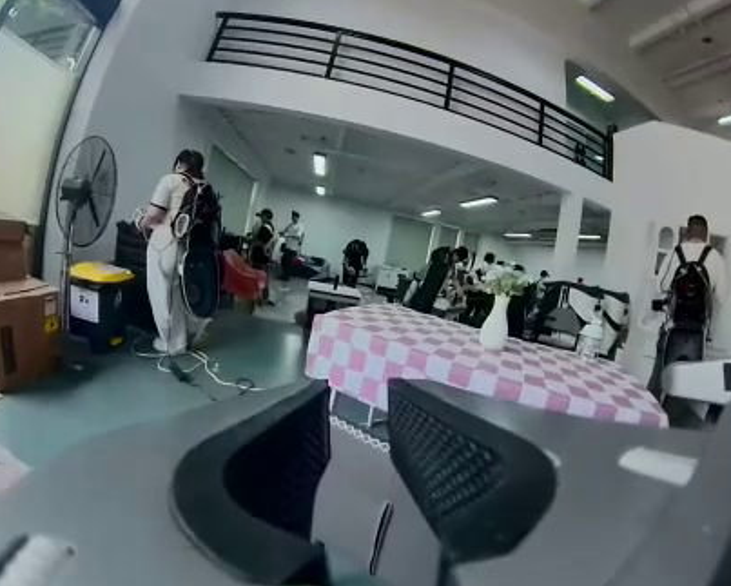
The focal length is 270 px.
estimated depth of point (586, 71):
2.950 m.
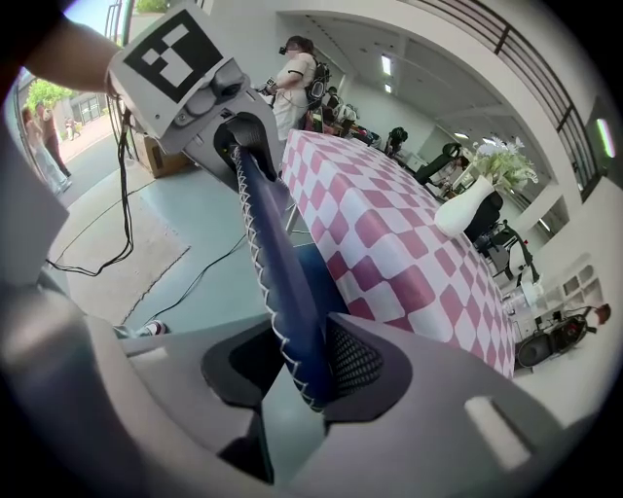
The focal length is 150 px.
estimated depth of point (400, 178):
0.527 m.
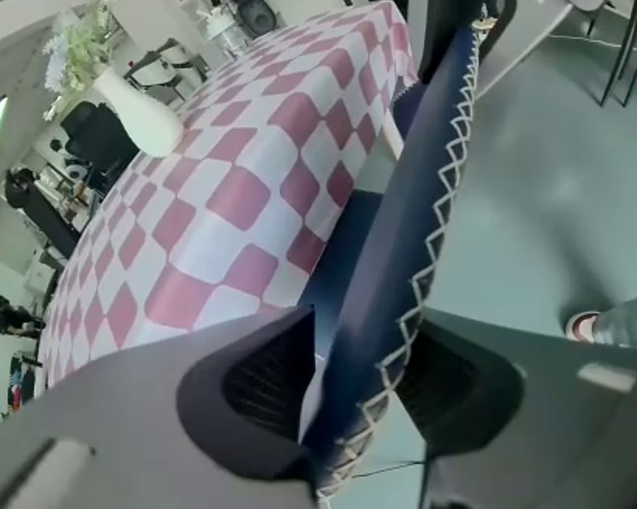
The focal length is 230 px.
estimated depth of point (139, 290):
0.263 m.
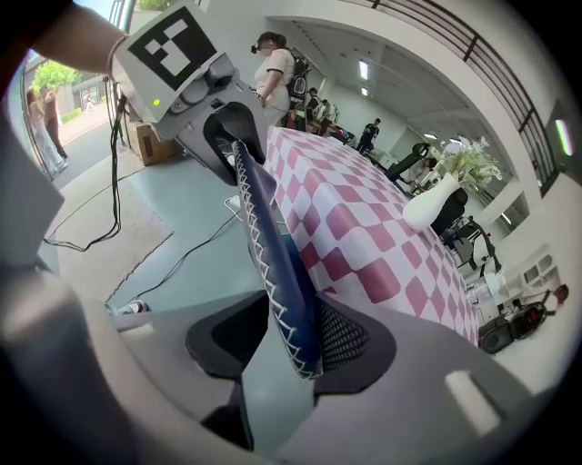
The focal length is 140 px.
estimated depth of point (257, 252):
0.100 m.
